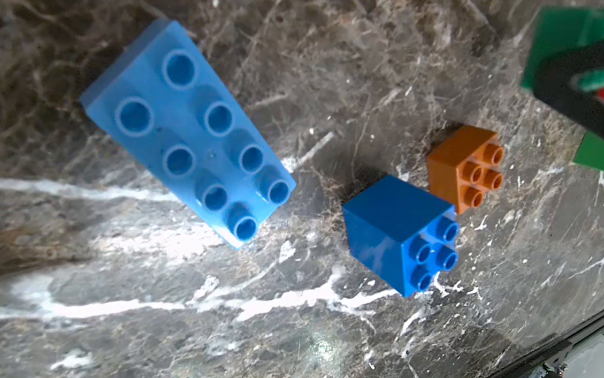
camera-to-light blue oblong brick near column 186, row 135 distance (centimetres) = 10.3
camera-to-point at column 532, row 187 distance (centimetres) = 28.6
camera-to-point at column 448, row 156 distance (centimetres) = 19.4
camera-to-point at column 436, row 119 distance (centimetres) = 19.4
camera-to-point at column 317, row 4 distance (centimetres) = 13.4
